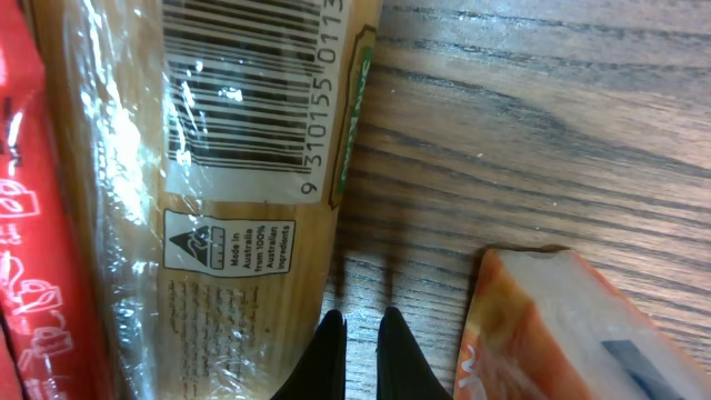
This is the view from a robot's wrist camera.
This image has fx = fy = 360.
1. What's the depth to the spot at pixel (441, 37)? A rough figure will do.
Estimated at 0.08 m.
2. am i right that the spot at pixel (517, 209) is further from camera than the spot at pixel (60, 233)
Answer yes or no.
yes
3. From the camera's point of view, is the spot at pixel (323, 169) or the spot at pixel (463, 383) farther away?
The spot at pixel (463, 383), by depth.
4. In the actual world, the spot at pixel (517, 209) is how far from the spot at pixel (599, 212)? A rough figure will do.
About 0.02 m apart.
